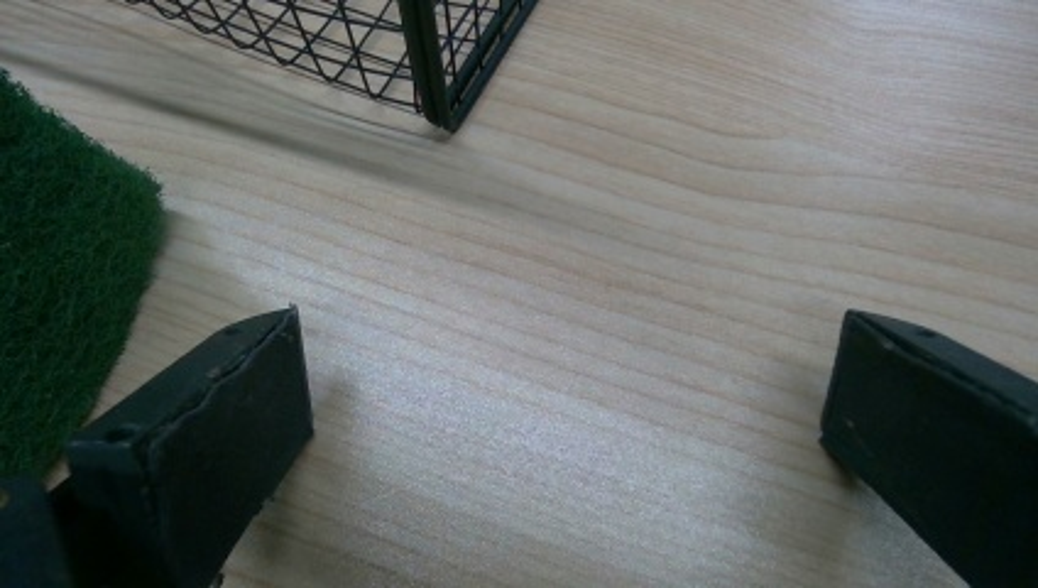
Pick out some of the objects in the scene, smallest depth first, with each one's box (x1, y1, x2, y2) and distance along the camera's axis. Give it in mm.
green scouring pad: [0, 69, 164, 475], 91 mm
black wire mesh basket: [127, 0, 536, 132], 107 mm

